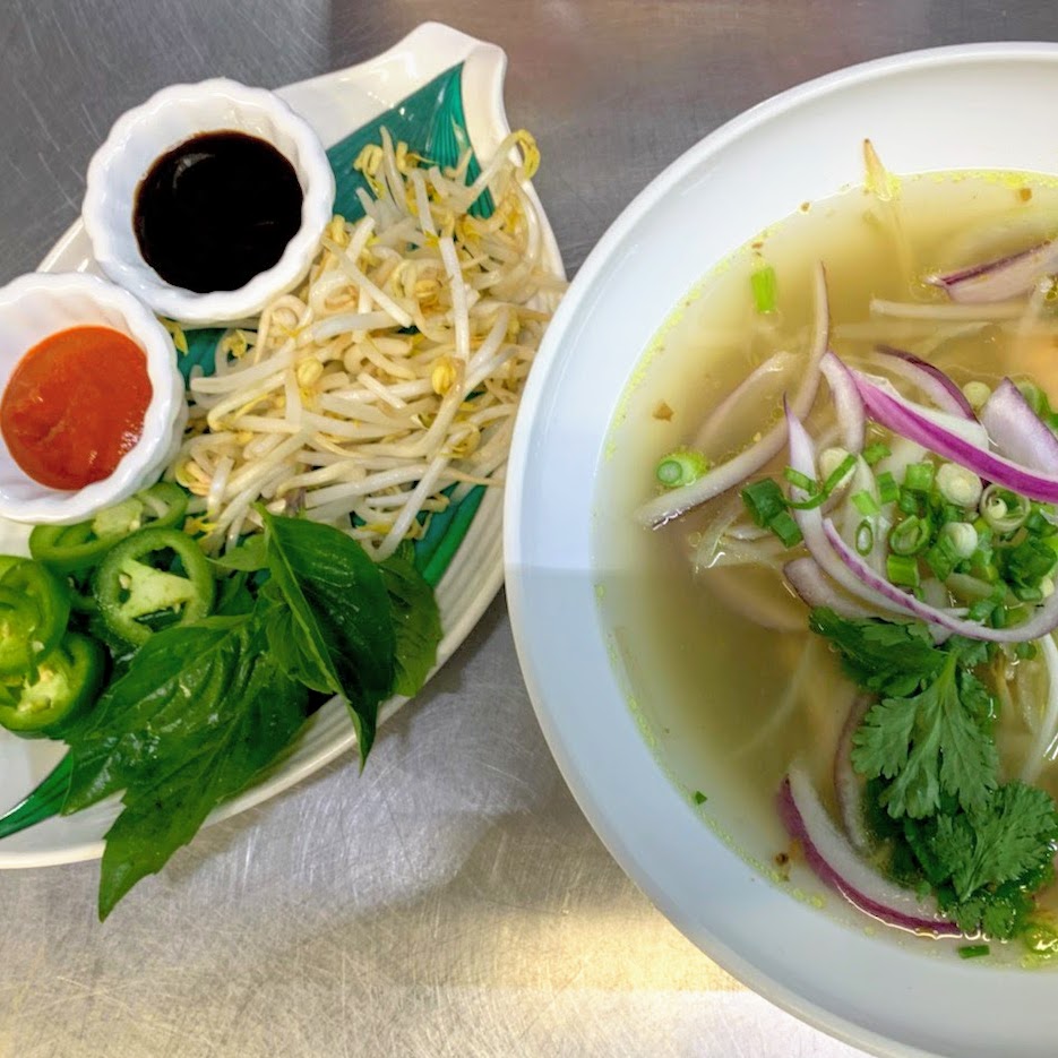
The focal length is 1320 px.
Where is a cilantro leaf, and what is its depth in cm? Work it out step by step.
Location: (928, 748)
Opposite edges: (882, 793), (982, 689)
Apparent span = sqrt((982 - 882)**2 + (793 - 689)**2) = 144 px
Actual span ~ 3.4 cm
Depth = focal length * actual span / apparent span = 1320 * 3.4 / 144 = 31.2 cm
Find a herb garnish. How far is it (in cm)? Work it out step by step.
Location: (246, 687)
Opposite edges: (66, 813), (405, 555)
Apparent span = sqrt((405 - 66)**2 + (813 - 555)**2) = 426 px
Actual span ~ 11.0 cm
Depth = focal length * actual span / apparent span = 1320 * 11.0 / 426 = 34.1 cm
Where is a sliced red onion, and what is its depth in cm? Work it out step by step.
Location: (754, 452)
Opposite edges: (656, 526), (828, 311)
Apparent span = sqrt((828 - 656)**2 + (526 - 311)**2) = 275 px
Actual span ~ 7.0 cm
Depth = focal length * actual span / apparent span = 1320 * 7.0 / 275 = 33.6 cm
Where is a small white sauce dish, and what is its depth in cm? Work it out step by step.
Location: (168, 135)
Opposite edges: (95, 257), (310, 128)
Apparent span = sqrt((310 - 95)**2 + (257 - 128)**2) = 251 px
Actual span ~ 6.9 cm
Depth = focal length * actual span / apparent span = 1320 * 6.9 / 251 = 36.3 cm
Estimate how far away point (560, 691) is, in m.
0.306
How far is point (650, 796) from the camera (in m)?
0.318
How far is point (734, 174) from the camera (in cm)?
32.1
